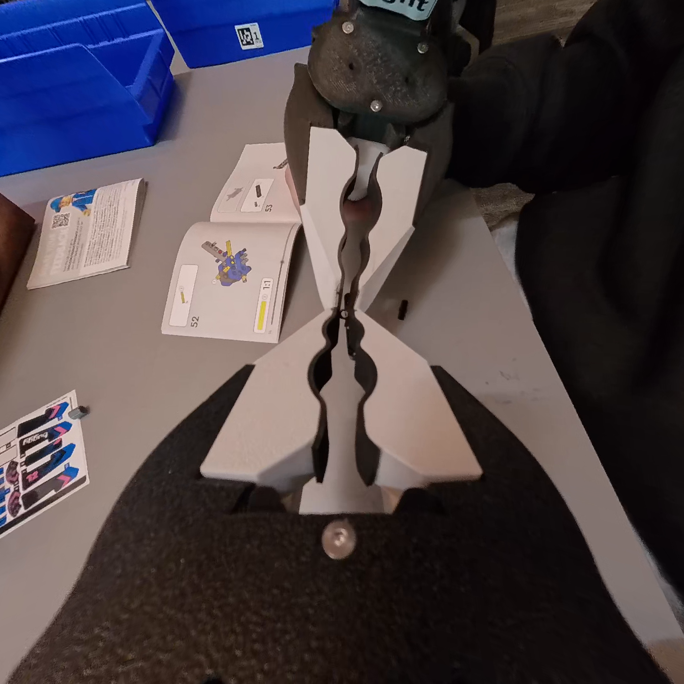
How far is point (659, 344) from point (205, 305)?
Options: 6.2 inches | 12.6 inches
12.6 inches
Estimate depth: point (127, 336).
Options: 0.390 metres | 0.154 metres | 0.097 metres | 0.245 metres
0.245 metres
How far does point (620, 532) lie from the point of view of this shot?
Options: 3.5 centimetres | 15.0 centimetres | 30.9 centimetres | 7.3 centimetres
15.0 centimetres
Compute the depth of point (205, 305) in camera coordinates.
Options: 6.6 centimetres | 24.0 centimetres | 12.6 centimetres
24.0 centimetres
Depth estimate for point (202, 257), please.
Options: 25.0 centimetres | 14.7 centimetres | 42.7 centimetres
25.0 centimetres
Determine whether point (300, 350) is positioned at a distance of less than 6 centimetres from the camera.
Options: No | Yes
No
